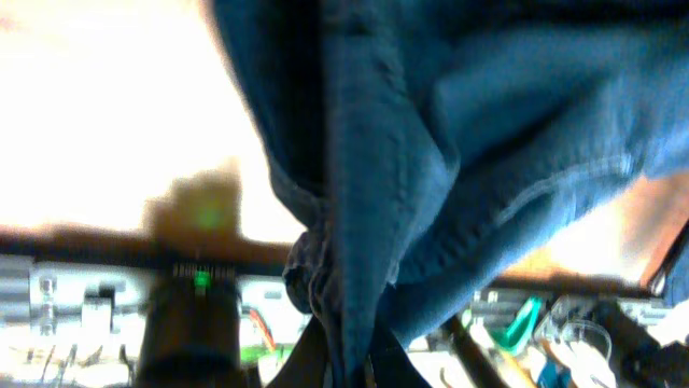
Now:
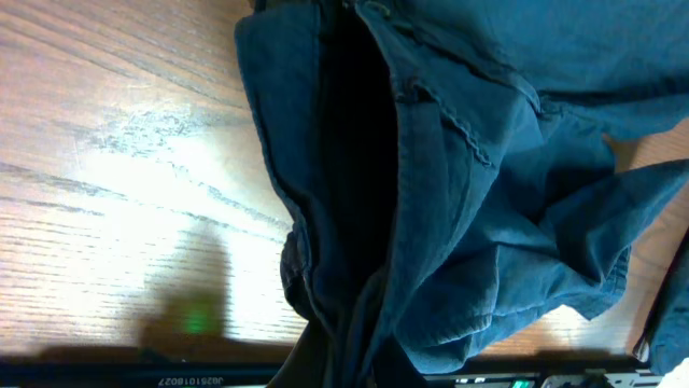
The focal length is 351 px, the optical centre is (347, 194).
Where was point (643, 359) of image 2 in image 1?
[656, 291]
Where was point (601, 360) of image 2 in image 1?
[613, 289]
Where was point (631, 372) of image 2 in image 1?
[643, 302]
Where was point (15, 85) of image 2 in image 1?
out of view
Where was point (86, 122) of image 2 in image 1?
out of view
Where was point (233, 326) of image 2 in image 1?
[247, 222]
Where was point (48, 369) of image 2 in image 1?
[65, 250]
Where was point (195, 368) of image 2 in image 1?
[210, 262]
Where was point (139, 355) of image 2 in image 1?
[153, 245]
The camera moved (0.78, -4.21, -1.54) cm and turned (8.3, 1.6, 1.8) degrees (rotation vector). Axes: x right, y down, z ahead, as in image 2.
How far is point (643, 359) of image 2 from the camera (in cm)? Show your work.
Match in image 1: (656, 291)
Lens distortion: small
With the camera's turn undone = (656, 291) rotated by (-8.3, -1.6, -1.8) degrees = (657, 335)
Parallax in y = 335 − 359 = -24 px
Pixels from centre = 335 − 194 = 141 px
Depth = (focal length × move down − pixels from centre × move ahead) ÷ parallax = (351 × (-4.21) − 141 × (-1.54)) ÷ (-24) = (-1477.71 − (-217.14)) ÷ (-24) = -1260.57 ÷ (-24) = 52.5 cm
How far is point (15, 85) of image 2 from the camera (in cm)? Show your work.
Match in image 1: out of view, so can't triangulate
Estimated depth ≈ 18.4 cm
